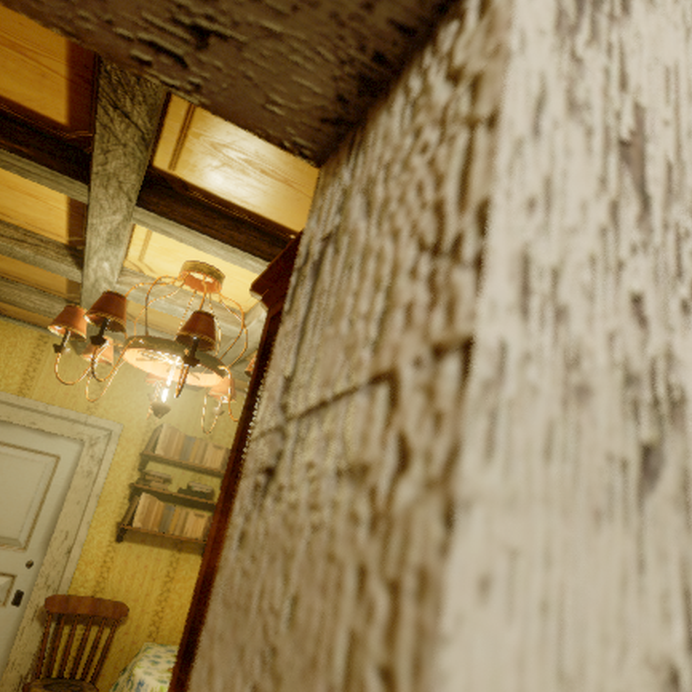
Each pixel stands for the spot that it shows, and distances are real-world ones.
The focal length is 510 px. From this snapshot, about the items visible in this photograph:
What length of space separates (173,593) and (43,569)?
3.13 ft

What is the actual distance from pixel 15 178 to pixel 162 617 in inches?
130

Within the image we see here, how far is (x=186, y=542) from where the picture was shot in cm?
401

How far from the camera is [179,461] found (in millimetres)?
3877

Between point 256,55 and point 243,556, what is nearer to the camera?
point 243,556

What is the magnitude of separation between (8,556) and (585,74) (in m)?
4.41

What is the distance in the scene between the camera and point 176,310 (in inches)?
107

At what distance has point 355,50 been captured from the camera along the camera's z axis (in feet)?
1.09

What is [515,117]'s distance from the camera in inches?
8.3

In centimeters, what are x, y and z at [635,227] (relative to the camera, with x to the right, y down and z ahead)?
(13, -5, 23)

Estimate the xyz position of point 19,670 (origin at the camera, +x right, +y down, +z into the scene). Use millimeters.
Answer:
(-2241, 2226, 3306)

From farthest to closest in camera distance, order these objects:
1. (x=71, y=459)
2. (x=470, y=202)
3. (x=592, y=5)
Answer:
(x=71, y=459)
(x=592, y=5)
(x=470, y=202)

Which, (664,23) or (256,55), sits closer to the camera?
(664,23)

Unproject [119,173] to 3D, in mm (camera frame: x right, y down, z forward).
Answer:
(-744, -558, 1654)

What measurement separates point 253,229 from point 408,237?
1882mm

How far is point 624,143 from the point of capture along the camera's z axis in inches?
9.7

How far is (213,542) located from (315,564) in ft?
1.67

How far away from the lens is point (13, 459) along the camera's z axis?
3.63 m

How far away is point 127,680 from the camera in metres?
3.26

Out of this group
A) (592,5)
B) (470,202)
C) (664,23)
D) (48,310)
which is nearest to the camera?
(470,202)

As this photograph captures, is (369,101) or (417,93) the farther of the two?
(369,101)

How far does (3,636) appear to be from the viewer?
3.35 m

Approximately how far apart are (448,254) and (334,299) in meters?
0.11
